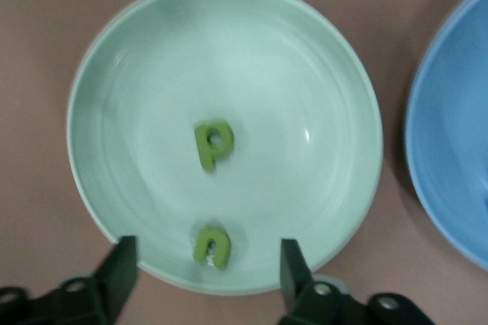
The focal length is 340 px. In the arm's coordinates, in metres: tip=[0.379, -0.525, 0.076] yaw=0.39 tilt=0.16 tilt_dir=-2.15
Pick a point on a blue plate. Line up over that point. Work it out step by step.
Blue plate: pixel (456, 136)
Going straight down, the gripper lands at: (230, 201)
Error right in the image ≈ 0.144 m
Error up in the image ≈ 0.049 m
Image right, in the arm's axes = (cos(yaw), sin(yaw)) = (cos(0.39), sin(0.39)) = (0.925, 0.380)
Image up, in the arm's axes = (-sin(yaw), cos(yaw)) = (-0.380, 0.925)
Move = error right * image right + error up * image up = 0.144 * (0.925, 0.380) + 0.049 * (-0.380, 0.925) = (0.115, 0.100) m
New position = tip + move = (0.379, -0.525) + (0.115, 0.100) = (0.494, -0.425) m
Distance to move = sqrt(0.115^2 + 0.100^2) = 0.152 m
Already lined up (within 0.02 m)? 0.152 >= 0.02, so no
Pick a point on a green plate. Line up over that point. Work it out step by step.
Green plate: pixel (232, 51)
Going straight down, the gripper lands at: (230, 201)
Error right in the image ≈ 0.004 m
Error up in the image ≈ 0.103 m
Image right, in the arm's axes = (cos(yaw), sin(yaw)) = (cos(0.39), sin(0.39)) = (0.925, 0.380)
Image up, in the arm's axes = (-sin(yaw), cos(yaw)) = (-0.380, 0.925)
Move = error right * image right + error up * image up = 0.004 * (0.925, 0.380) + 0.103 * (-0.380, 0.925) = (-0.035, 0.097) m
New position = tip + move = (0.379, -0.525) + (-0.035, 0.097) = (0.344, -0.428) m
Distance to move = sqrt((-0.035)^2 + 0.097^2) = 0.103 m
Already lined up (within 0.02 m)? 0.103 >= 0.02, so no
